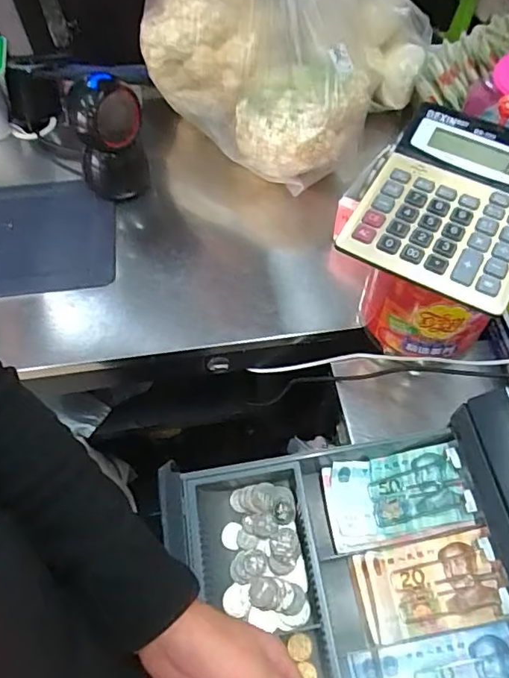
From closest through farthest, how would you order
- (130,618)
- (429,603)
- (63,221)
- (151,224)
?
1. (130,618)
2. (429,603)
3. (63,221)
4. (151,224)

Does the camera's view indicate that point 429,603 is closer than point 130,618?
No

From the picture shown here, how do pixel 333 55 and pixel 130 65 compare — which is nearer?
pixel 333 55

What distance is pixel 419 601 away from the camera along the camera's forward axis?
43.7cm

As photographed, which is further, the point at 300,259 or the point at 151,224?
the point at 151,224

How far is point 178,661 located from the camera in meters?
0.337

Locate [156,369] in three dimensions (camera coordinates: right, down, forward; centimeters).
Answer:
(-12.0, 3.8, 65.3)

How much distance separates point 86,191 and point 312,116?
1.084ft

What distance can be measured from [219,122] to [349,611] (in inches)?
24.54

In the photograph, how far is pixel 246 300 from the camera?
669 mm

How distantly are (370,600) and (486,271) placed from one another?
0.958 feet

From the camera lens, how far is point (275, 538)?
462 millimetres

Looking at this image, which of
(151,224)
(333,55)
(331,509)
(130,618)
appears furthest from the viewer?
(151,224)

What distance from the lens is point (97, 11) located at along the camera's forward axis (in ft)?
2.848

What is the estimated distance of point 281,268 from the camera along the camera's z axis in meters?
0.685

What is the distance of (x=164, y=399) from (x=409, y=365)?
38.6cm

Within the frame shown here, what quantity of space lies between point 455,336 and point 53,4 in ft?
6.922

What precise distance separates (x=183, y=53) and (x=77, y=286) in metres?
0.335

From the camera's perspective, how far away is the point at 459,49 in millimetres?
791

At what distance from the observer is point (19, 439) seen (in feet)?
1.172

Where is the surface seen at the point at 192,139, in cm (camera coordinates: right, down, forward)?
(-10.1, -33.2, 86.8)

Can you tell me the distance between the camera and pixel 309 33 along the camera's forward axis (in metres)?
0.652

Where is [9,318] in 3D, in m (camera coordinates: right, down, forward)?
(-0.313, -0.026, 0.688)
